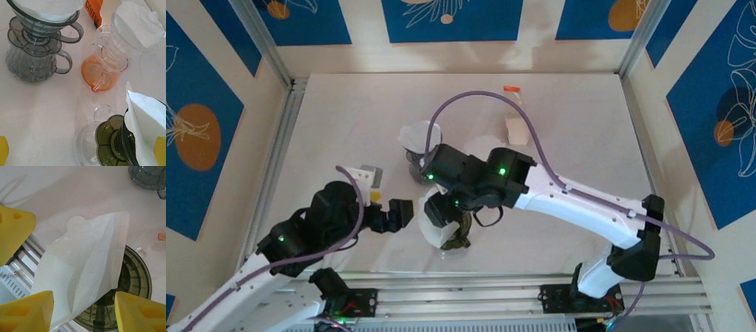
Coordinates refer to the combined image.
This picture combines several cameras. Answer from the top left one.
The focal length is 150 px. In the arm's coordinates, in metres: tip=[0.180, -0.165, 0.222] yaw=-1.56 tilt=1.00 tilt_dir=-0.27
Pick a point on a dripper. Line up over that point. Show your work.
Dripper: pixel (116, 145)
Going straight down, the gripper lands at: (35, 160)
Error right in the picture ~ 0.098 m
Error up in the picture ~ 0.016 m
Picture right, in the arm's axes = (cos(yaw), sin(yaw)) = (cos(-1.56), sin(-1.56)) = (0.011, -1.000)
Picture up, in the arm's axes = (-sin(yaw), cos(yaw)) = (1.000, 0.011)
Move = error right * picture right + error up * picture up = 0.098 * (0.011, -1.000) + 0.016 * (1.000, 0.011) = (0.017, -0.098) m
Goal = tip + move = (0.180, -0.165) + (0.017, -0.098) = (0.197, -0.263) m
Length of the move = sqrt(0.017**2 + (-0.098)**2) = 0.099 m
Lined up before the move (within 0.02 m)? 0.099 >= 0.02, so no
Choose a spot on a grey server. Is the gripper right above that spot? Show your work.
Grey server: pixel (31, 68)
Going straight down, the gripper lands at: (35, 160)
Error right in the picture ~ -0.036 m
Error up in the picture ~ 0.159 m
Picture right, in the arm's axes = (cos(yaw), sin(yaw)) = (cos(-1.56), sin(-1.56)) = (0.011, -1.000)
Picture up, in the arm's axes = (-sin(yaw), cos(yaw)) = (1.000, 0.011)
Move = error right * picture right + error up * picture up = -0.036 * (0.011, -1.000) + 0.159 * (1.000, 0.011) = (0.159, 0.038) m
Goal = tip + move = (0.180, -0.165) + (0.159, 0.038) = (0.339, -0.127) m
Length of the move = sqrt(0.159**2 + 0.038**2) = 0.163 m
Lined up (within 0.02 m)? 0.163 >= 0.02, so no
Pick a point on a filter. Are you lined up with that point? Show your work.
Filter: pixel (139, 23)
Going straight down, the gripper lands at: (35, 160)
Error right in the picture ~ 0.127 m
Error up in the picture ~ 0.212 m
Picture right, in the arm's axes = (cos(yaw), sin(yaw)) = (cos(-1.56), sin(-1.56)) = (0.011, -1.000)
Picture up, in the arm's axes = (-sin(yaw), cos(yaw)) = (1.000, 0.011)
Move = error right * picture right + error up * picture up = 0.127 * (0.011, -1.000) + 0.212 * (1.000, 0.011) = (0.213, -0.125) m
Goal = tip + move = (0.180, -0.165) + (0.213, -0.125) = (0.393, -0.290) m
Length of the move = sqrt(0.213**2 + (-0.125)**2) = 0.247 m
Lined up (within 0.02 m)? 0.247 >= 0.02, so no
